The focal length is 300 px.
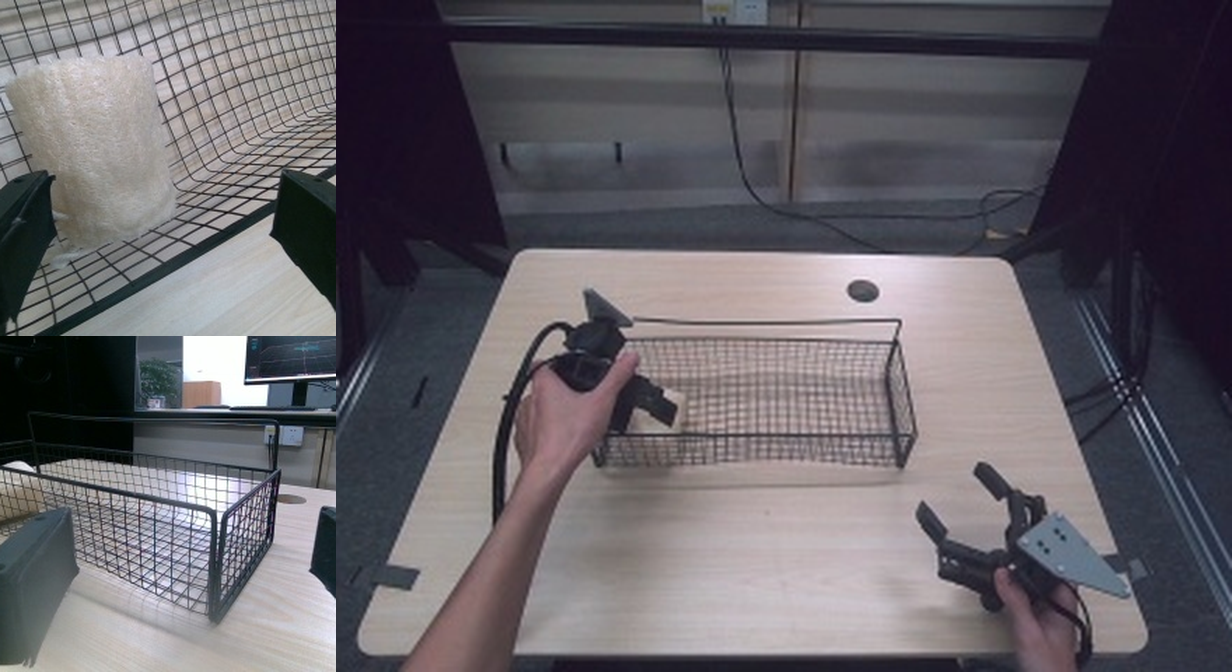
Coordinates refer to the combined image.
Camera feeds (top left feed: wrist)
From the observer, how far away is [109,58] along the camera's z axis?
116 mm

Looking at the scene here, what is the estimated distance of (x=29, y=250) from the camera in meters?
0.073

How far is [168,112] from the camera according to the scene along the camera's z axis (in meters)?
0.200

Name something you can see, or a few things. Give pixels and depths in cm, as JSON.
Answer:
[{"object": "sponge", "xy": [92, 143], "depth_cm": 11.2}]

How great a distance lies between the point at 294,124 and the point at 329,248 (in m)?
0.194

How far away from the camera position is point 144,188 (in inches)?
4.83

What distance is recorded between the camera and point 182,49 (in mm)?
206

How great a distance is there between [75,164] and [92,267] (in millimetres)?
88

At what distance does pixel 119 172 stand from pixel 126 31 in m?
0.111

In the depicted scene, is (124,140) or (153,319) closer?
(124,140)

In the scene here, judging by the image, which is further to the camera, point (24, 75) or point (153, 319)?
point (153, 319)

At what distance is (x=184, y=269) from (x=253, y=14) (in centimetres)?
19.3

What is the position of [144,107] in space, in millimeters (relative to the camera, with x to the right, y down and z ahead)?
(-10, -25, 125)

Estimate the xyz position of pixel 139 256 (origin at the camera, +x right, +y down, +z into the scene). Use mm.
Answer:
(-18, 56, 189)

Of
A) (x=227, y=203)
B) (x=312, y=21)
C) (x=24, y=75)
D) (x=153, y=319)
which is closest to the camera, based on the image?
(x=24, y=75)

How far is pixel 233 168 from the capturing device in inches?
8.82

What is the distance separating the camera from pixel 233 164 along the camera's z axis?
224 millimetres

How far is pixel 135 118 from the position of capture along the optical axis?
121 millimetres
